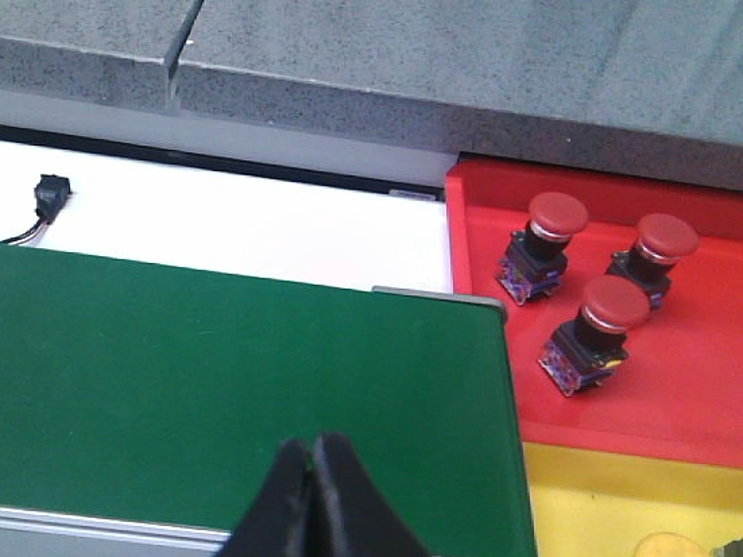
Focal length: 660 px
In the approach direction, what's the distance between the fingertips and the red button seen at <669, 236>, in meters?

Estimated 0.314 m.

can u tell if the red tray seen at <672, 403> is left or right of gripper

Right!

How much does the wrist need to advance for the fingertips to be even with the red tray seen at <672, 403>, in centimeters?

Still 28.4 cm.

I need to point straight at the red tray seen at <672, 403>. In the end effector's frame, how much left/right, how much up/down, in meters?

Aligning the claw with the red tray seen at <672, 403> in the tool frame takes 0.228 m to the right and 0.137 m down.

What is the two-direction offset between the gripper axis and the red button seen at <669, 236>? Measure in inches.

Move 8.7 in to the right and 1.4 in down.

